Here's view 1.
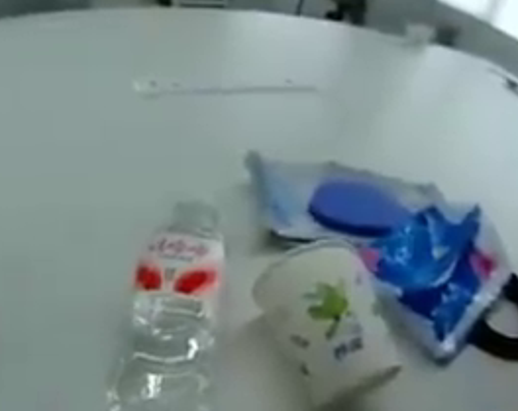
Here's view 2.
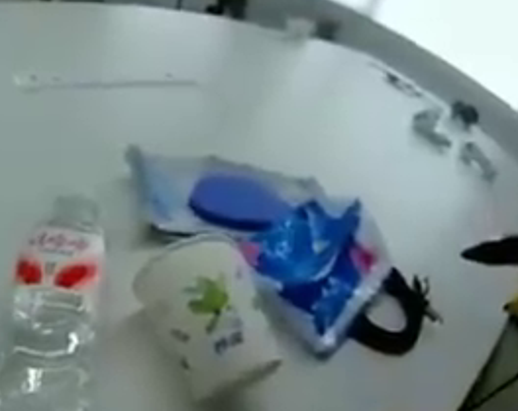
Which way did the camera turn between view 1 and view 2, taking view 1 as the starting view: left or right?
Right.
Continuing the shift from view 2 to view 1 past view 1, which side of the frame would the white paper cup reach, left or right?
Right.
